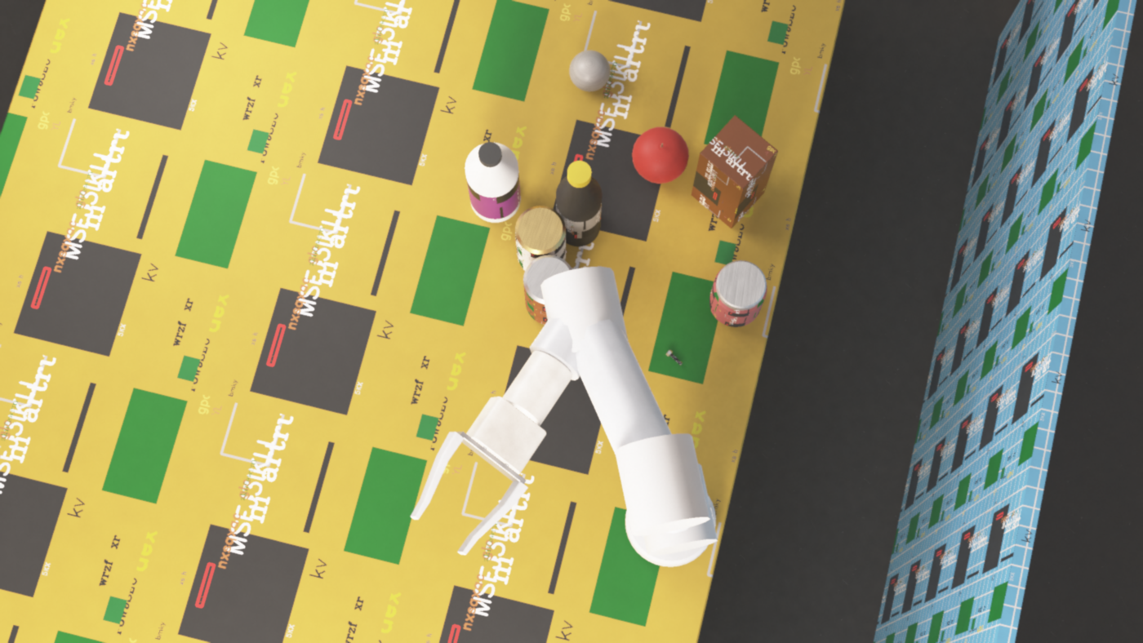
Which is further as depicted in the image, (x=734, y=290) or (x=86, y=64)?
(x=86, y=64)

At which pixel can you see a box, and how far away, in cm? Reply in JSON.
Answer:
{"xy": [733, 171], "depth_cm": 238.0}

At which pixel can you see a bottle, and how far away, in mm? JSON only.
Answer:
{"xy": [493, 182], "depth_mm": 2407}

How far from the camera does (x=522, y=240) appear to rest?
95.10 inches

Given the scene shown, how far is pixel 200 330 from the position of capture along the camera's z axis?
251.2 centimetres

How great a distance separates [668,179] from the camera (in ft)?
8.27

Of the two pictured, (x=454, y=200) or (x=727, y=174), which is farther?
(x=454, y=200)

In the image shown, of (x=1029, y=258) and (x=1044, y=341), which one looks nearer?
(x=1044, y=341)

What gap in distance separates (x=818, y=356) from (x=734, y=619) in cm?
46.8

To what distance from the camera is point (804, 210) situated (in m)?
3.23

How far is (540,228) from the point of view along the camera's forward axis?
2419mm

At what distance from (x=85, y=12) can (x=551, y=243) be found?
767mm

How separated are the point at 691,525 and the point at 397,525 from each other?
0.50 meters

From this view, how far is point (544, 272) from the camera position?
240.5 cm

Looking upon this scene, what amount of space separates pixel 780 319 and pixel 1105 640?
29.55 inches

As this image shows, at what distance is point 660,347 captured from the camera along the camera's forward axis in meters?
2.51

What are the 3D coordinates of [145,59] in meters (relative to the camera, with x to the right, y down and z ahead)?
(-0.596, -0.366, 2.605)

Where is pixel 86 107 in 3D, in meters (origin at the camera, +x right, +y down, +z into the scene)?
(-0.674, -0.298, 2.588)

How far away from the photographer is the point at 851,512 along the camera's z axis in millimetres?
3101
